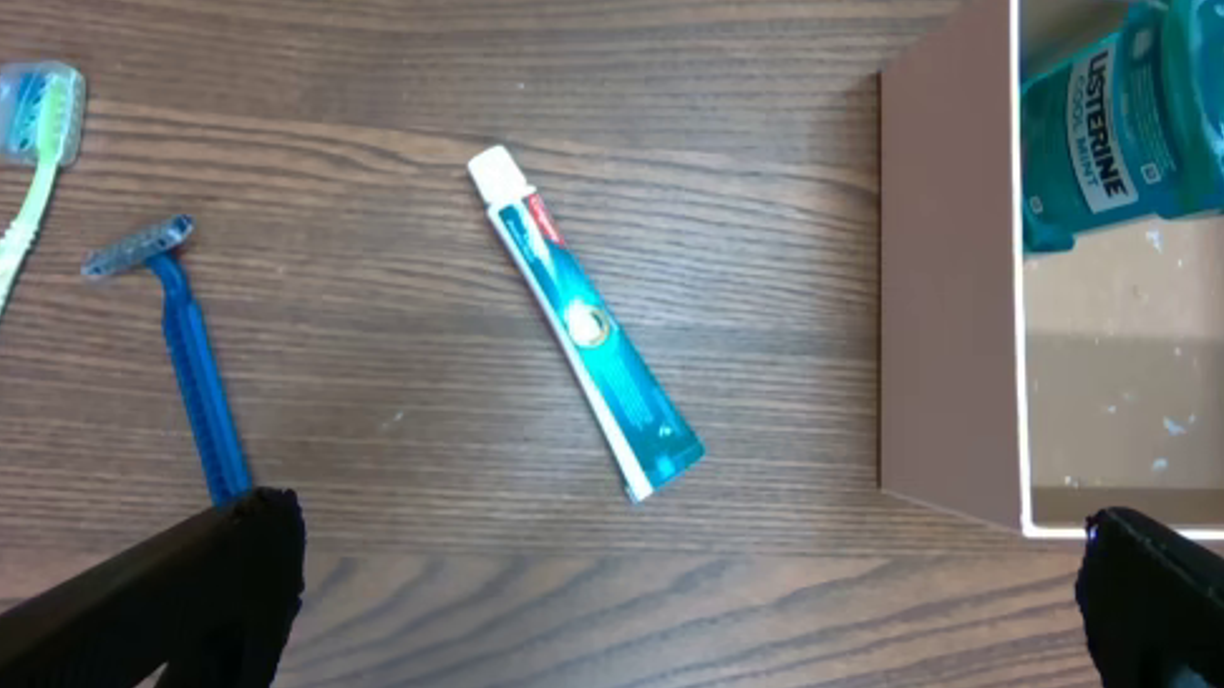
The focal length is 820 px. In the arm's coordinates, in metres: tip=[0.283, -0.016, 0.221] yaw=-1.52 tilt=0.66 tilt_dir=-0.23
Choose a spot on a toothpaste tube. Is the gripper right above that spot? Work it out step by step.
Toothpaste tube: at (653, 442)
Going straight down, the gripper lands at: (558, 433)
Error right in the picture ≈ 0.036 m
Error up in the picture ≈ -0.003 m
Picture right, in the arm's axes = (cos(yaw), sin(yaw)) = (cos(-1.52), sin(-1.52)) = (0.051, -0.999)
Picture up, in the arm's axes = (-sin(yaw), cos(yaw)) = (0.999, 0.051)
Move = error right × picture right + error up × picture up = 0.036 × (0.051, -0.999) + (-0.003) × (0.999, 0.051) = (-0.001, -0.036) m
Goal = tip + move = (0.283, -0.016) + (-0.001, -0.036) = (0.282, -0.052) m
Distance to move = √((-0.001)² + (-0.036)²) = 0.036 m
Lined up (within 0.02 m)? 0.036 ≥ 0.02, so no
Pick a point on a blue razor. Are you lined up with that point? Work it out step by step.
Blue razor: at (149, 245)
Going straight down, the gripper lands at: (558, 433)
Error right in the picture ≈ -0.143 m
Error up in the picture ≈ 0.063 m
Picture right, in the arm's axes = (cos(yaw), sin(yaw)) = (cos(-1.52), sin(-1.52)) = (0.051, -0.999)
Picture up, in the arm's axes = (-sin(yaw), cos(yaw)) = (0.999, 0.051)
Move = error right × picture right + error up × picture up = -0.143 × (0.051, -0.999) + 0.063 × (0.999, 0.051) = (0.056, 0.146) m
Goal = tip + move = (0.283, -0.016) + (0.056, 0.146) = (0.339, 0.130) m
Distance to move = √(0.056² + 0.146²) = 0.156 m
Lined up (within 0.02 m)? 0.156 ≥ 0.02, so no
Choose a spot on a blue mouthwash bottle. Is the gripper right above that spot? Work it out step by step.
Blue mouthwash bottle: at (1164, 114)
Going straight down, the gripper lands at: (558, 433)
Error right in the picture ≈ 0.173 m
Error up in the picture ≈ 0.101 m
Picture right, in the arm's axes = (cos(yaw), sin(yaw)) = (cos(-1.52), sin(-1.52)) = (0.051, -0.999)
Picture up, in the arm's axes = (-sin(yaw), cos(yaw)) = (0.999, 0.051)
Move = error right × picture right + error up × picture up = 0.173 × (0.051, -0.999) + 0.101 × (0.999, 0.051) = (0.110, -0.168) m
Goal = tip + move = (0.283, -0.016) + (0.110, -0.168) = (0.393, -0.184) m
Distance to move = √(0.110² + (-0.168)²) = 0.201 m
Lined up (within 0.02 m)? 0.201 ≥ 0.02, so no
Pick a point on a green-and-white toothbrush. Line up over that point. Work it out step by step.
Green-and-white toothbrush: at (39, 102)
Going straight down, the gripper lands at: (558, 433)
Error right in the picture ≈ -0.185 m
Error up in the picture ≈ 0.114 m
Picture right, in the arm's axes = (cos(yaw), sin(yaw)) = (cos(-1.52), sin(-1.52)) = (0.051, -0.999)
Picture up, in the arm's axes = (-sin(yaw), cos(yaw)) = (0.999, 0.051)
Move = error right × picture right + error up × picture up = -0.185 × (0.051, -0.999) + 0.114 × (0.999, 0.051) = (0.104, 0.191) m
Goal = tip + move = (0.283, -0.016) + (0.104, 0.191) = (0.387, 0.175) m
Distance to move = √(0.104² + 0.191²) = 0.217 m
Already lined up (within 0.02 m)? 0.217 ≥ 0.02, so no
